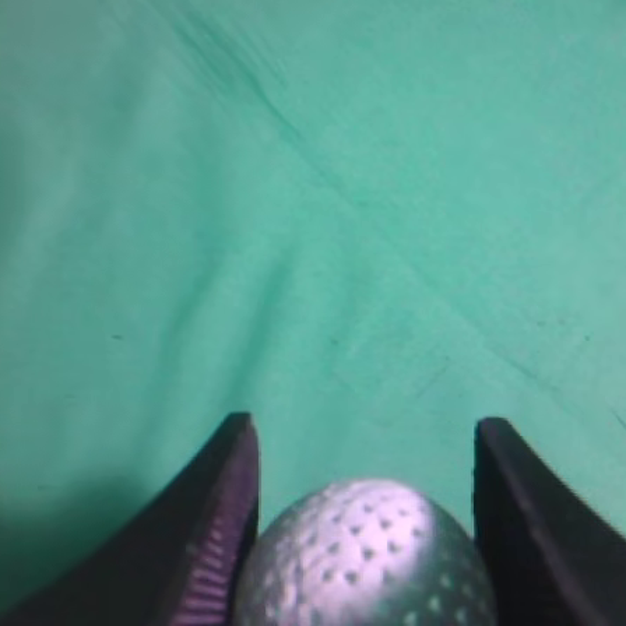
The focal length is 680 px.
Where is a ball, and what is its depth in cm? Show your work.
Location: (365, 558)
Edge pixels: (252, 552), (477, 552)
Size in pixels = 477 − 252 = 225 px
Actual size ≈ 3.2 cm
Depth = focal length × actual size / size in pixels = 680 × 3.2 / 225 = 9.7 cm
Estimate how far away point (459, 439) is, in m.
0.234
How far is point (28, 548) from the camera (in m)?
0.213
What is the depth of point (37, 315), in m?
0.250
